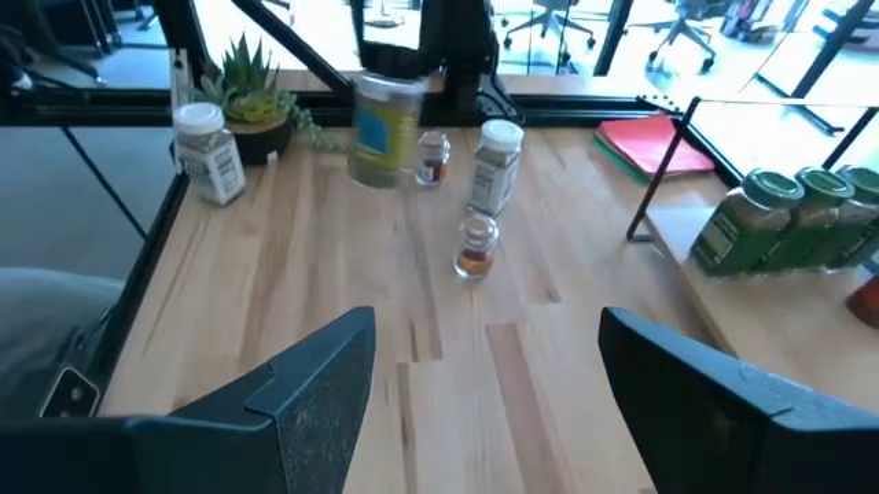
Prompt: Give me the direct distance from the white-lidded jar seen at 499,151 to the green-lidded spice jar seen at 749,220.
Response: around 24 cm

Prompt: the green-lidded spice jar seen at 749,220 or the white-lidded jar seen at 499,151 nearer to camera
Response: the green-lidded spice jar

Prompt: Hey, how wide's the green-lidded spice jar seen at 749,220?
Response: around 6 cm

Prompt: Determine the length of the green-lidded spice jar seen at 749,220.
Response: around 10 cm

